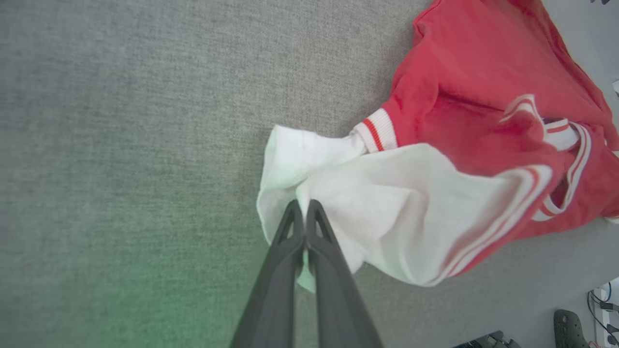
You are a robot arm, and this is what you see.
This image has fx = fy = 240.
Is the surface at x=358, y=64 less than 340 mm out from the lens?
Yep.
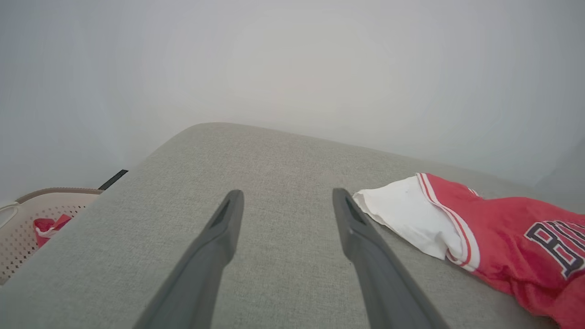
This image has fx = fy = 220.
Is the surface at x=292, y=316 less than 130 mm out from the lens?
Nope.
